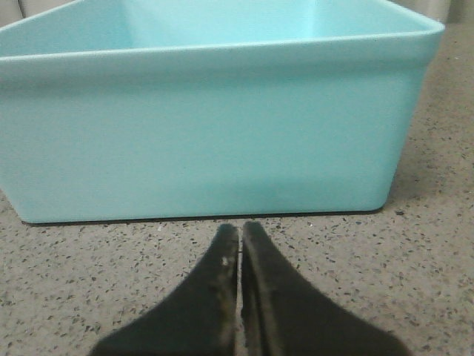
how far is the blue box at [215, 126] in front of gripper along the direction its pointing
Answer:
About 7.7 centimetres.
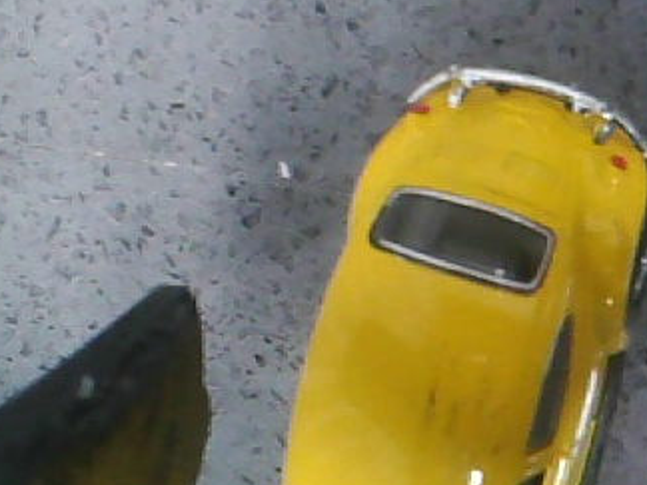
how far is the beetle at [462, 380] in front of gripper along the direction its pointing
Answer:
About 0.9 centimetres.
